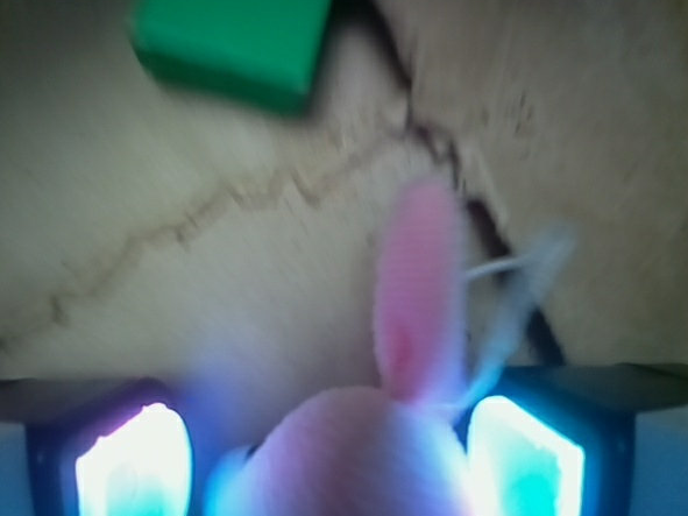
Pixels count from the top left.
What's the camera's distance to the surface at [316, 338]?
[1] 0.137m
[2] 0.082m
Answer: 2
If you measured straight from the surface at [565, 125] to the surface at [12, 155] with a ruler, what would you get?
[1] 0.049m
[2] 0.080m
[3] 0.129m
Answer: 3
What distance separates the surface at [565, 125] from the camera?
[1] 0.144m
[2] 0.094m
Answer: 2
Straight-line distance, the surface at [586, 78] to the surface at [316, 338]?
[1] 0.139m
[2] 0.092m
Answer: 2
I'm checking: the surface at [586, 78] further than 0.16m from the camera?
[1] No
[2] Yes
Answer: 1
I need to know: is the surface at [309, 362] over 0.2m from the camera?
[1] Yes
[2] No
Answer: 2
what is distance between the surface at [30, 161] and the surface at [309, 362]
[1] 0.016m
[2] 0.076m
[3] 0.035m
Answer: 2
Depth of the surface at [12, 155] from the viewer?
[1] 0.023m
[2] 0.042m
[3] 0.076m
Answer: 3
